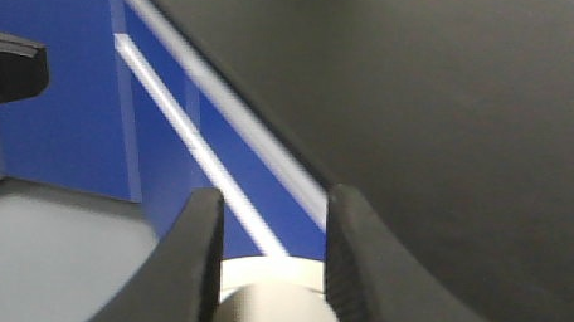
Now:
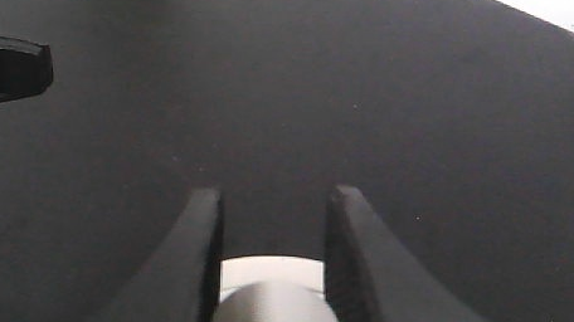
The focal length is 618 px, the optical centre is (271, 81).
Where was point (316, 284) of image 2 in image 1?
moved
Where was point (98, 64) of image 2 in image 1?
[360, 28]
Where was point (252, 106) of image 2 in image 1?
[516, 67]
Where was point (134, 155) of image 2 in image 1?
[433, 100]
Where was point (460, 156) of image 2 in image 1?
out of view
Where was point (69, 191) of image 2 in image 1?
[396, 124]
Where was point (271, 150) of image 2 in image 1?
[552, 103]
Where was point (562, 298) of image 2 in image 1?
out of view
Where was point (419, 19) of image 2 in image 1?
out of view
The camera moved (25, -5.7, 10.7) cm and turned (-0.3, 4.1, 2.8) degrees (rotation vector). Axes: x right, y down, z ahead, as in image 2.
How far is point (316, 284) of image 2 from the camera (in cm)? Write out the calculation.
Match in image 1: it moved, so can't triangulate
Estimated depth ~ 13.7 cm
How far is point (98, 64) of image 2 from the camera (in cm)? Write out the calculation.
Match in image 1: (360, 28)
Lens distortion: small
Without the rotation = (360, 28) rotated by (0.3, -4.1, -2.8) degrees = (313, 22)
Shift in x = 313 - 98 = 215 px
Pixels from centre = 313 - 271 = 42 px
Depth = (focal length * move right - pixels from centre * move ahead) / shift = (618 * 25 - 42 * 10.7) / 215 = (15450 - 449.4) / 215 = 15000.6 / 215 = 69.8 cm
